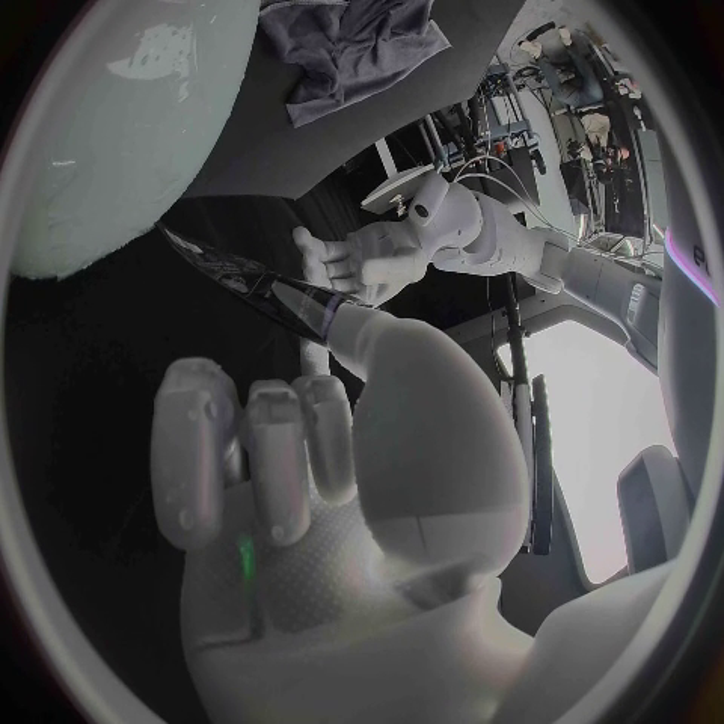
Please tell me the depth of the point at <255, 228> as seen from the camera.
(A) 0.266 m (B) 0.456 m (C) 0.783 m (D) 0.155 m
C
Judging from the image, how far is the point at <408, 297> from the point at <322, 144>?
(A) 1.438 m (B) 4.646 m (C) 0.800 m (D) 2.585 m
D
Which object, the point at <439, 163> or the point at <322, 144>, has more distance to the camera?
(A) the point at <439, 163> (B) the point at <322, 144>
A
From the camera, how far is the point at <408, 297>?
(A) 9.158 m (B) 5.054 m (C) 2.790 m
C
At what distance from the camera does the point at <183, 329> appear?
(A) 0.252 m (B) 0.799 m (C) 0.449 m
C
How far from the camera would you say the point at <276, 208> is?
(A) 0.949 m (B) 0.483 m
A
What's the distance from my viewpoint to the point at <447, 309>?
(A) 4.637 m (B) 13.758 m (C) 7.987 m (D) 2.692 m
D
